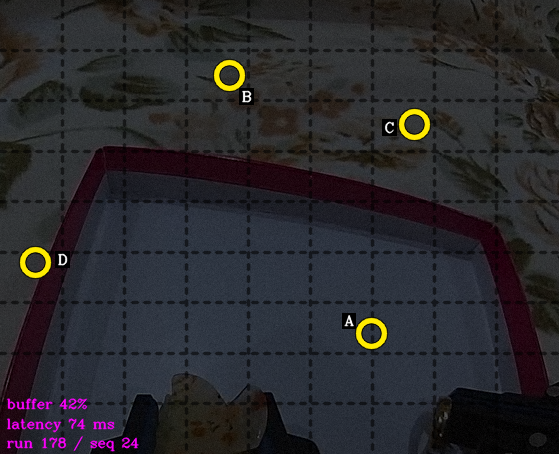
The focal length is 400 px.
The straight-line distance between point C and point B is 16 cm.
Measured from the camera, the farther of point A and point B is point B.
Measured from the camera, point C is 33 cm away.
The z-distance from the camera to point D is 18 cm.
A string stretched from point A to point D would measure 17 cm.
